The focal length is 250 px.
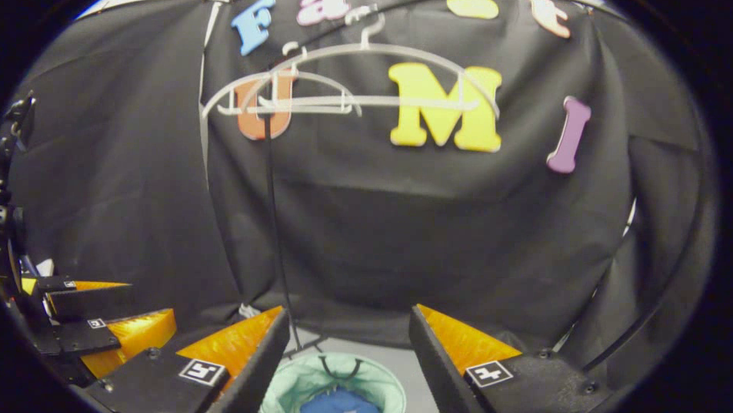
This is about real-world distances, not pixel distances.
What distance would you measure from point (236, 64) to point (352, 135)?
62.9 centimetres

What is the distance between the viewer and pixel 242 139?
86.4 centimetres

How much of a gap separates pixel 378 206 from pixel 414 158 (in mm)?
214

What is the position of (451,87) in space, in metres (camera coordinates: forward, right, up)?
(0.635, 0.260, 0.407)

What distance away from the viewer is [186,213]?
82.1cm

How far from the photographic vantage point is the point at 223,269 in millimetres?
967

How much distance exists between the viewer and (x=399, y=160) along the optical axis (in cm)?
75.5

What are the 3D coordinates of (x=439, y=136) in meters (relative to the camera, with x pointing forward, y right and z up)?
(0.696, 0.222, 0.238)

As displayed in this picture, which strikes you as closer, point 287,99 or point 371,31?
point 371,31

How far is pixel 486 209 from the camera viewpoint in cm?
73.1

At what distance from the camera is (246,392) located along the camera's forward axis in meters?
0.057

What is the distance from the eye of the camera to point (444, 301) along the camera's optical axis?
34.34 inches

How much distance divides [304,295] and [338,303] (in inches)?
6.51

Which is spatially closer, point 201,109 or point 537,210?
point 537,210

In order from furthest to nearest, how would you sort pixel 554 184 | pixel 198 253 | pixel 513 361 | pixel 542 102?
pixel 198 253 > pixel 554 184 > pixel 542 102 > pixel 513 361

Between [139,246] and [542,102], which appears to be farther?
[139,246]

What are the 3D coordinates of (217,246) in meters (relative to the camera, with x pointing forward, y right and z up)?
(0.942, -0.664, -0.200)

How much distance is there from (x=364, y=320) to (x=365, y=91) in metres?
0.979

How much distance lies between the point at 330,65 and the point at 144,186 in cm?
86.2

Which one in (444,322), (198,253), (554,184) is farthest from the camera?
(198,253)

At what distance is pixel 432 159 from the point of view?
0.727 metres

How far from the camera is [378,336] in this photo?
905 mm

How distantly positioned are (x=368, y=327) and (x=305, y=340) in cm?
29.2
